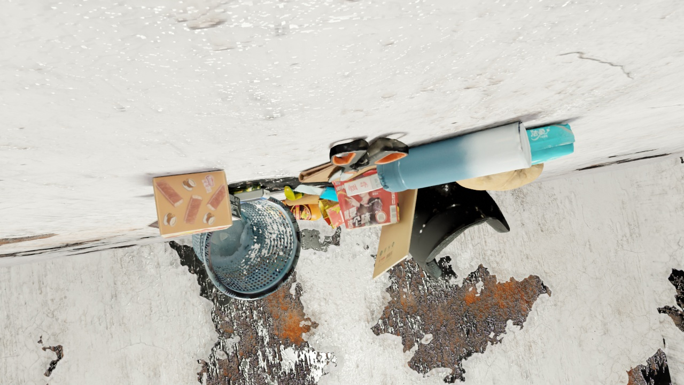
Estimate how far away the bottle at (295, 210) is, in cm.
131.6
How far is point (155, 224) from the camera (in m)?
0.821
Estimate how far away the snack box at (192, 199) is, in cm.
68.8
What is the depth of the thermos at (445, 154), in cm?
70.8
